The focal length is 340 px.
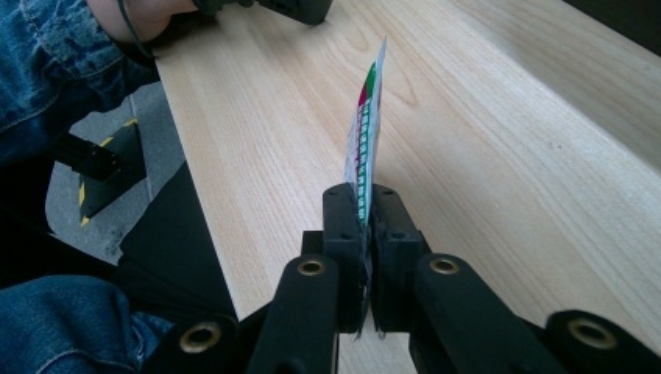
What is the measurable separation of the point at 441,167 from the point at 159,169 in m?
1.063

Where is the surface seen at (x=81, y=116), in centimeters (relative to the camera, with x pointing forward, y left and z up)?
(27.5, 20.3, 5.8)

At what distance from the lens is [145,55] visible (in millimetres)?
243

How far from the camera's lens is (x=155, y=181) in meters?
1.032

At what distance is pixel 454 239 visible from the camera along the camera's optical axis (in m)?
0.133

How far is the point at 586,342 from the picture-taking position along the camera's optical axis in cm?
5.2

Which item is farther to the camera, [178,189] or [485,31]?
[178,189]

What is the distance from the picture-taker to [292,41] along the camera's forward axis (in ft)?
0.711

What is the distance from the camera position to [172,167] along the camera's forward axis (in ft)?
3.353

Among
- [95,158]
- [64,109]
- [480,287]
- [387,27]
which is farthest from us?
[95,158]

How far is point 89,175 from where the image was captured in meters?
1.104

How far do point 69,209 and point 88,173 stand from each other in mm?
182

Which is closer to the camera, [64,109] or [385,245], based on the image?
[385,245]

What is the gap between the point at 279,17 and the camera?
230 mm

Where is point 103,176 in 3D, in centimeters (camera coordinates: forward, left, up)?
(111.9, 75.2, 3.3)

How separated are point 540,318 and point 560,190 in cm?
4.7

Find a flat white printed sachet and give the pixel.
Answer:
(367, 133)

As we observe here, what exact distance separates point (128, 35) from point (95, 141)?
1.243 m
